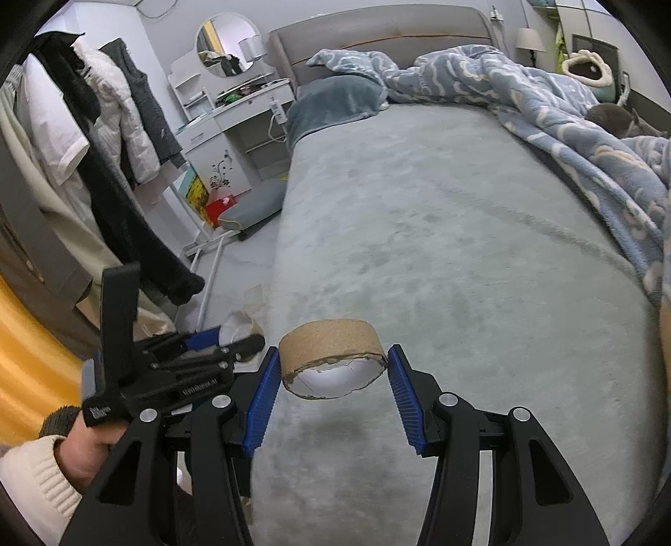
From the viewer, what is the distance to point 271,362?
103 mm

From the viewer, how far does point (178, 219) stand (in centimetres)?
121.8

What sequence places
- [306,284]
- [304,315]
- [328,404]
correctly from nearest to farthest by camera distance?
[328,404], [304,315], [306,284]

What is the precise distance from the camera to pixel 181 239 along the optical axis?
1.289 m

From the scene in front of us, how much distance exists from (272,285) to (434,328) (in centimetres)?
22.0

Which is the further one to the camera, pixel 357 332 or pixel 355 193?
pixel 355 193

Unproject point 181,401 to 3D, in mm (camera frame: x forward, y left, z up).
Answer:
(129, 99, -81)

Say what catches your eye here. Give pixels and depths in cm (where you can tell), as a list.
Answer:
- blue patterned blanket (567, 125)
- white knitted sleeve (36, 484)
- pillow (335, 104): 82.6 cm
- white dressing table (234, 117): 125.6 cm

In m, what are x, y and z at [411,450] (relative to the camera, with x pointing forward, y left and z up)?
(0.143, -0.053, -0.122)

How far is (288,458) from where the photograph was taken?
0.543ft

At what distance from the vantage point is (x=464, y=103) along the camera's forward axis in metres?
0.685

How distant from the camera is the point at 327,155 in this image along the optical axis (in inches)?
22.75

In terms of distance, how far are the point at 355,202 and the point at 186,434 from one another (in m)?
0.372

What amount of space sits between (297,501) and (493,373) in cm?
17.9

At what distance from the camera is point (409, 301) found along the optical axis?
0.766ft

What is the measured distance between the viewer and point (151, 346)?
188 millimetres

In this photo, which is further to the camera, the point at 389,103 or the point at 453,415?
the point at 389,103

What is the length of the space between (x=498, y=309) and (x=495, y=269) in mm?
49
